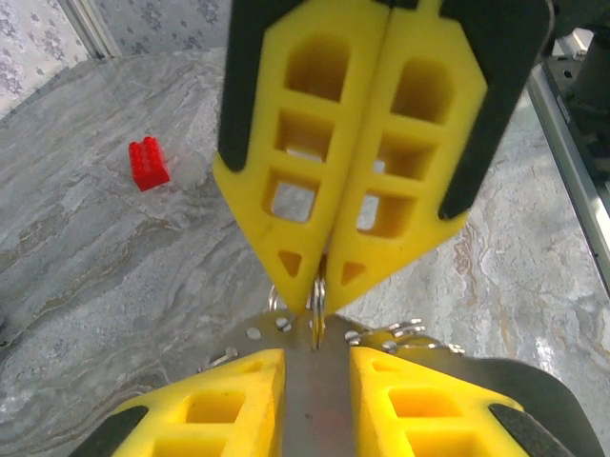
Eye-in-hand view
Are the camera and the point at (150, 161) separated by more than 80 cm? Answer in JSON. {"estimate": false}
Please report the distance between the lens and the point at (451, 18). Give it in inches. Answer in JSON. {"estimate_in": 2.4}
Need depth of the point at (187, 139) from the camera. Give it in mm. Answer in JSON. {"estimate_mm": 436}
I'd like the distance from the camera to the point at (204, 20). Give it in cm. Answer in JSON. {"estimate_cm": 67.1}
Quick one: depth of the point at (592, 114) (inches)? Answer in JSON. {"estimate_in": 13.1}
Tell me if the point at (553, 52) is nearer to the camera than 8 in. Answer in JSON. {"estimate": false}
